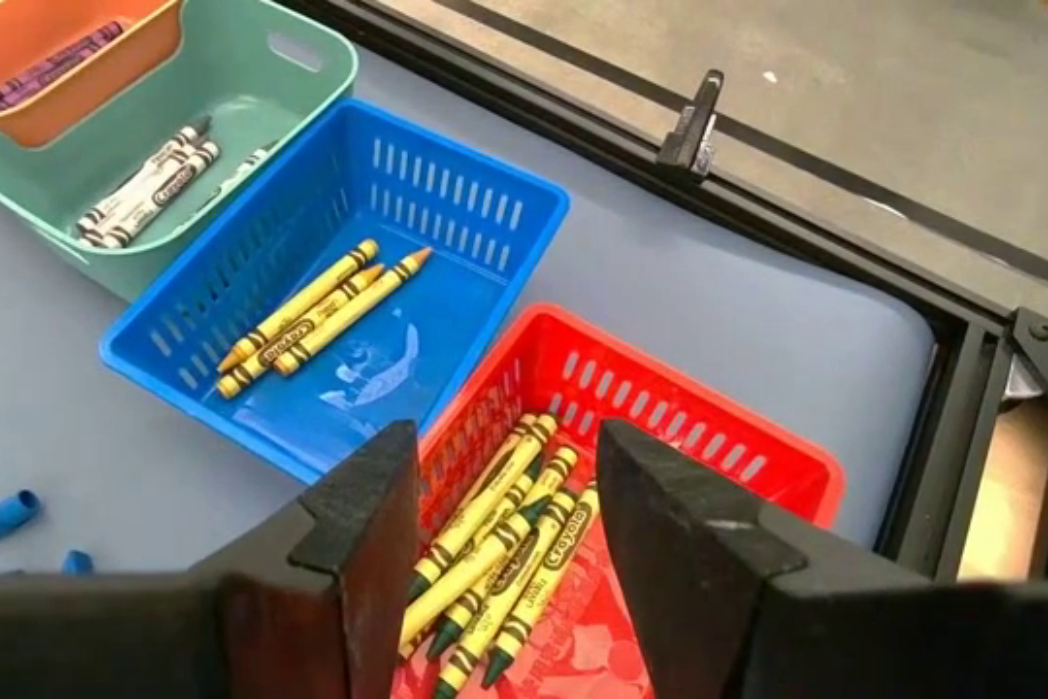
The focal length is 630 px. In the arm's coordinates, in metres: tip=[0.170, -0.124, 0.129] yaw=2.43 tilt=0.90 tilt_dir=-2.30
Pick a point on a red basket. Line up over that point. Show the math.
Red basket: at (705, 437)
Spot straight below the gripper: (469, 585)
Error right in the picture ≈ 0.079 m
Error up in the picture ≈ 0.044 m
Picture right, in the arm's axes = (cos(yaw), sin(yaw)) = (cos(2.43), sin(2.43)) = (-0.757, 0.653)
Picture up, in the arm's axes = (-sin(yaw), cos(yaw)) = (-0.653, -0.757)
Move = error right * picture right + error up * picture up = 0.079 * (-0.757, 0.653) + 0.044 * (-0.653, -0.757) = (-0.089, 0.018) m
Goal = tip + move = (0.170, -0.124) + (-0.089, 0.018) = (0.081, -0.106) m
Length of the move = sqrt((-0.089)^2 + 0.018^2) = 0.091 m
Lined up already (within 0.02 m)? 0.091 >= 0.02, so no
